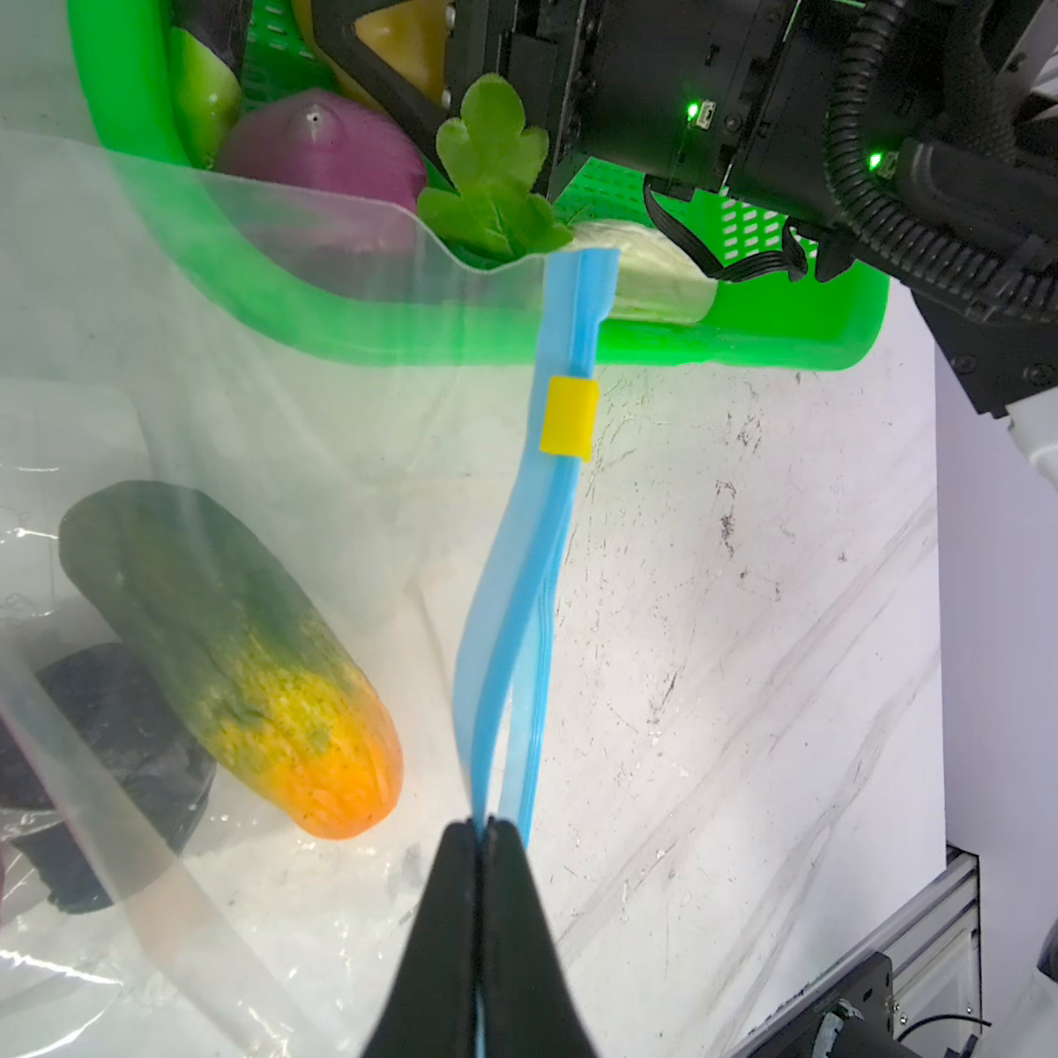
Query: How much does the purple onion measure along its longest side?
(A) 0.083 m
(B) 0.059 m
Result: B
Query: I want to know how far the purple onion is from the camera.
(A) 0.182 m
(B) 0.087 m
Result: A
